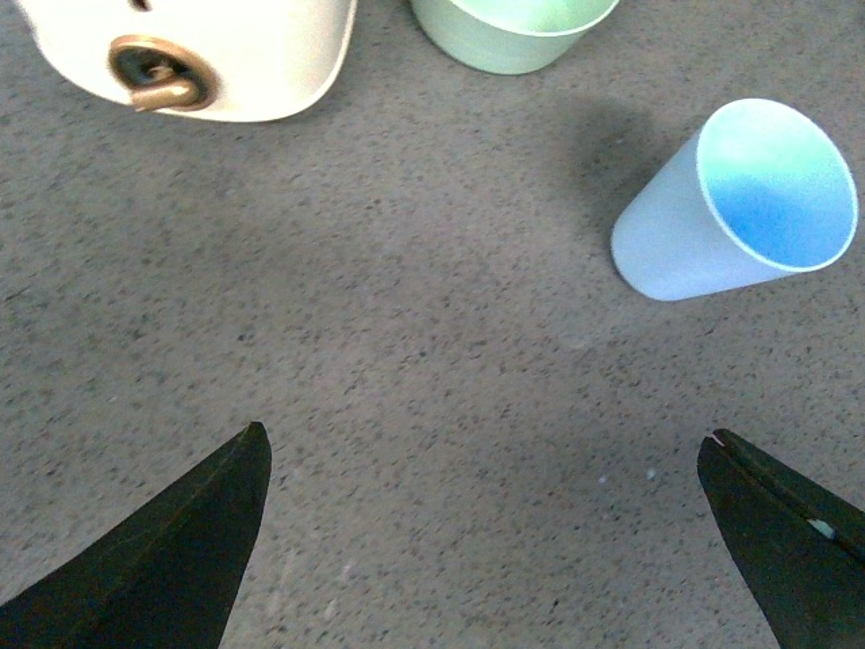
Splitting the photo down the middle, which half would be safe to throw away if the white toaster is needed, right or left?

Right.

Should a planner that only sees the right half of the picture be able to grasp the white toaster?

No.

